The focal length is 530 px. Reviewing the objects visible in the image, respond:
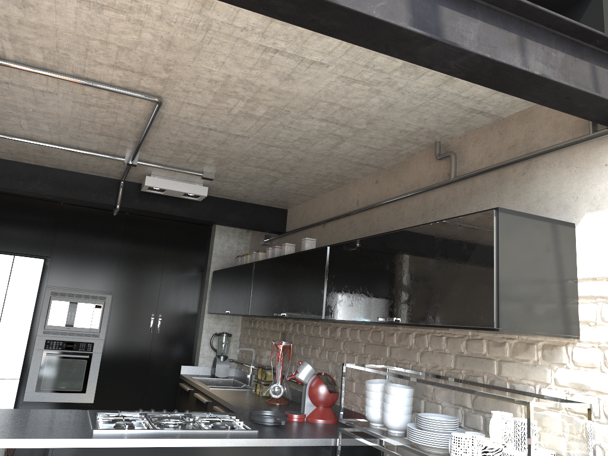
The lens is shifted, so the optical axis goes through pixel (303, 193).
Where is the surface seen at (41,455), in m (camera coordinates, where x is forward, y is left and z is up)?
(4.60, 2.29, -2.29)

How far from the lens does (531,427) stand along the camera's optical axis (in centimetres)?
164

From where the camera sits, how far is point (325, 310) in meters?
2.88

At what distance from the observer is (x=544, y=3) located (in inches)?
80.0

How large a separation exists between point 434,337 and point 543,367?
2.16 feet

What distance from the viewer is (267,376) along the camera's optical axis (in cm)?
402

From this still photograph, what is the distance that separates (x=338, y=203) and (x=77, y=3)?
2382 millimetres

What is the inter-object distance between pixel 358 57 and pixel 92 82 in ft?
4.03

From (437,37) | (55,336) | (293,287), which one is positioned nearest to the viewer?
(437,37)

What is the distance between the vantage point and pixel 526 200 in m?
2.21

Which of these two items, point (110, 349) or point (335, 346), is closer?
point (335, 346)

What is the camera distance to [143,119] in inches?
111

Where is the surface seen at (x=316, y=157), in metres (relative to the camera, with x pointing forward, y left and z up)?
(3.21, -0.07, 0.22)

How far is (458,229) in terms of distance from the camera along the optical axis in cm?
199

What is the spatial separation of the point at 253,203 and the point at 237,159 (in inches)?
49.5

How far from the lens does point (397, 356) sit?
285 cm

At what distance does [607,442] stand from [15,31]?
2572 mm

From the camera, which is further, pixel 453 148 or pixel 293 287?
pixel 293 287

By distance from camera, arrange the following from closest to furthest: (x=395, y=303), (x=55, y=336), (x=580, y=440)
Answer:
1. (x=580, y=440)
2. (x=395, y=303)
3. (x=55, y=336)

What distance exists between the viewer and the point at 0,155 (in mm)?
3806

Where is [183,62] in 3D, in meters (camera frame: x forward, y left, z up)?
(2.16, 0.50, 0.54)

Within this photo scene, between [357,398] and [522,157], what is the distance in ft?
5.79

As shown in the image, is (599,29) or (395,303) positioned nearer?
(599,29)
